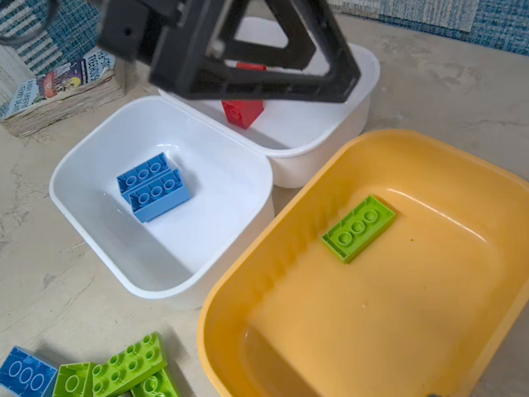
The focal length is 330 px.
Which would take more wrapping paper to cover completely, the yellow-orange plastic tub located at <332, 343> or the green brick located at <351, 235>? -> the yellow-orange plastic tub
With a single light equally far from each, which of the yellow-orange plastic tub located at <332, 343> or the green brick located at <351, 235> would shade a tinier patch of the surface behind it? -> the green brick
